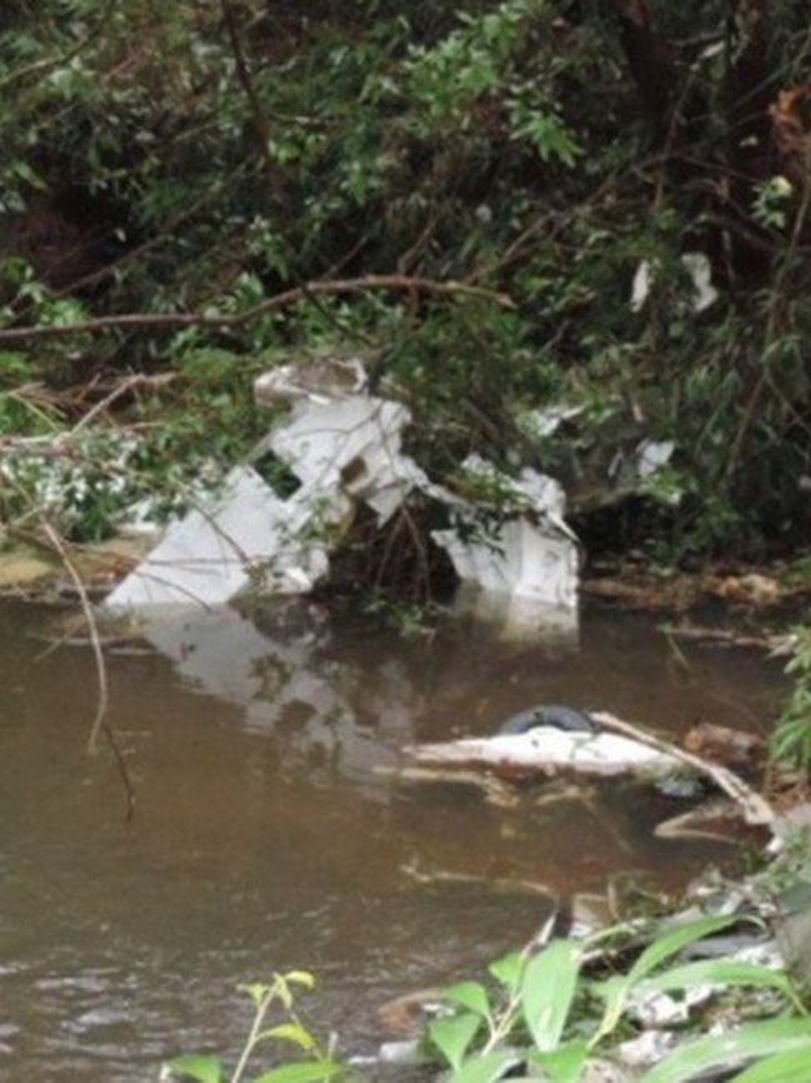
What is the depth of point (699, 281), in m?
6.211
